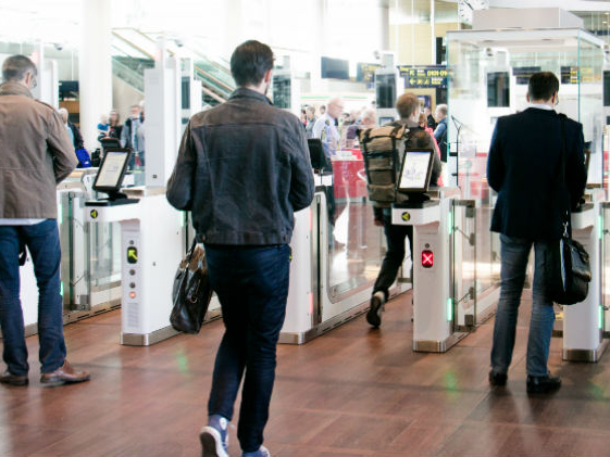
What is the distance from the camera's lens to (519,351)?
214 inches

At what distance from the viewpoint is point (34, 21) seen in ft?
57.1

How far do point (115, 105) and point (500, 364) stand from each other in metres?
15.0

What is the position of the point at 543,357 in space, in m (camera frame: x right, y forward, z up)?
(1.15, 4.52, -0.62)

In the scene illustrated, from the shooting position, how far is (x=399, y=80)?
721cm

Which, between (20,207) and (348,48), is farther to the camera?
(348,48)

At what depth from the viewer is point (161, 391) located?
4594 millimetres

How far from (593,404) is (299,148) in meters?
2.02

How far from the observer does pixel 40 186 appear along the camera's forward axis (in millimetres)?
4510

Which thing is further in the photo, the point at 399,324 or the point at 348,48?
the point at 348,48

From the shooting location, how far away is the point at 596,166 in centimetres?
561

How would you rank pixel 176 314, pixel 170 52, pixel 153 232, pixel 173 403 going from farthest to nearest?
1. pixel 170 52
2. pixel 153 232
3. pixel 173 403
4. pixel 176 314

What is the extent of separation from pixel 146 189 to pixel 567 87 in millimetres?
2688

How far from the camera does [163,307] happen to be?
5.92 metres

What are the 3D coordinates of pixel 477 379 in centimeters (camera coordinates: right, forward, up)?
(88, 479, -77)

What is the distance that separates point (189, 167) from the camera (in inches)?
127

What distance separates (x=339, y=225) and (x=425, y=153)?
156cm

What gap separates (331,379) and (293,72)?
2.38 meters

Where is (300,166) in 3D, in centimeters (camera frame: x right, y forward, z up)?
(-1, 320, 21)

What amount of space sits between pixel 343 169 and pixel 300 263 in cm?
186

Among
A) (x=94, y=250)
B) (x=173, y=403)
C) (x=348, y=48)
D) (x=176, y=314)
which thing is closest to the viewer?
(x=176, y=314)

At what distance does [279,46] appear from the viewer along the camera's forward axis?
73.3ft

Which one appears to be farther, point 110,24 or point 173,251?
point 110,24
